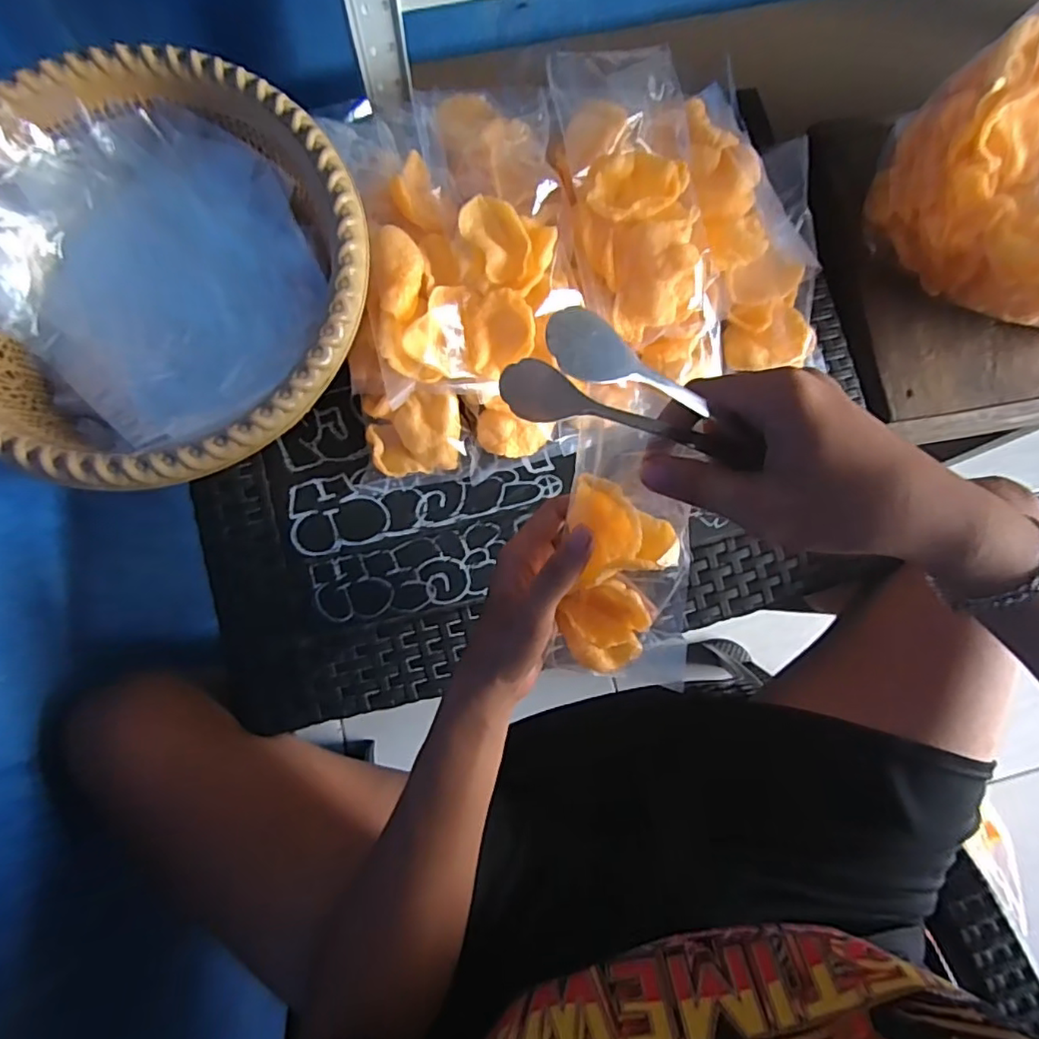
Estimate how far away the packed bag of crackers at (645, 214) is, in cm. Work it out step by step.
Edge pixels: (623, 50), (674, 380)
Physical span ~ 23.3 cm
Apparent span = sqrt((674 - 623)**2 + (380 - 50)**2) = 334 px
Focal length ~ 600 px
Depth = focal length * physical span / apparent span = 600 * 23.3 / 334 = 41.9 cm
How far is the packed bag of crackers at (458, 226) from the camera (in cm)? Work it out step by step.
Edge pixels: (420, 100), (485, 403)
Physical span ~ 20.8 cm
Apparent span = sqrt((485 - 420)**2 + (403 - 100)**2) = 310 px
Depth = focal length * physical span / apparent span = 600 * 20.8 / 310 = 40.3 cm
